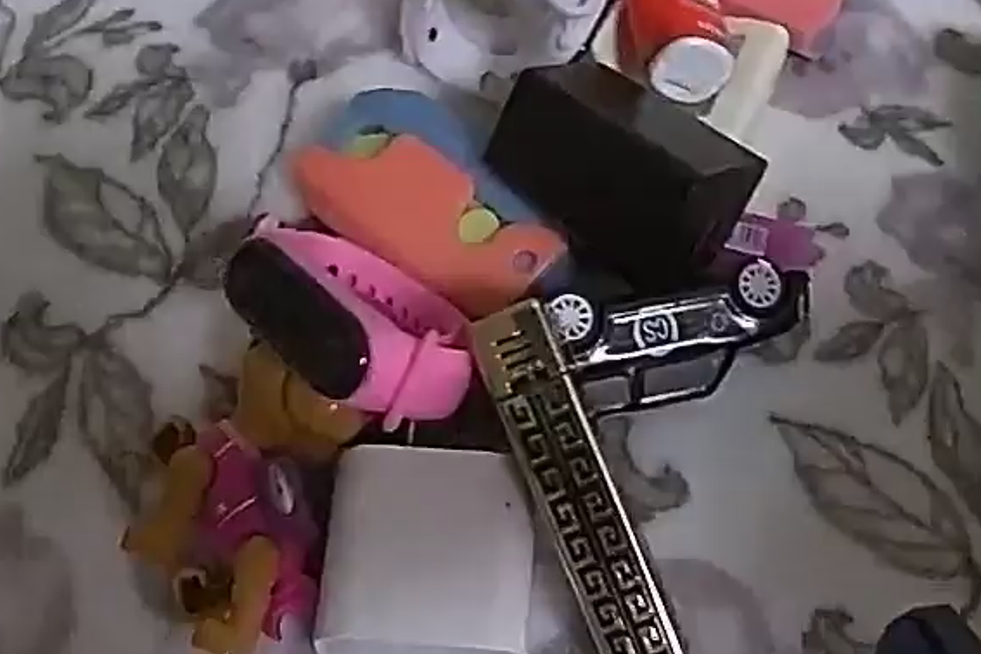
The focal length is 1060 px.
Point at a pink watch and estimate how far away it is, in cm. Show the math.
Location: (378, 343)
Edges: (235, 249), (463, 401)
Span in the image = sqrt((463 - 235)^2 + (401 - 249)^2) = 274 px
Actual span: about 5.6 cm
Distance from the camera = focal length * actual span / span in the image = 1060 * 5.6 / 274 = 21.7 cm
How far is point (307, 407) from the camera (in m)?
0.22
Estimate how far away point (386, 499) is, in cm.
21.1
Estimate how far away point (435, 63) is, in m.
0.30
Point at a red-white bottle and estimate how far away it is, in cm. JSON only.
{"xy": [675, 30], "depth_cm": 25.0}
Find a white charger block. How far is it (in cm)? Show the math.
Location: (435, 554)
Edges: (326, 552), (536, 572)
Span in the image = sqrt((536 - 326)^2 + (572 - 552)^2) = 211 px
Actual span: about 4.2 cm
Distance from the camera = focal length * actual span / span in the image = 1060 * 4.2 / 211 = 21.1 cm
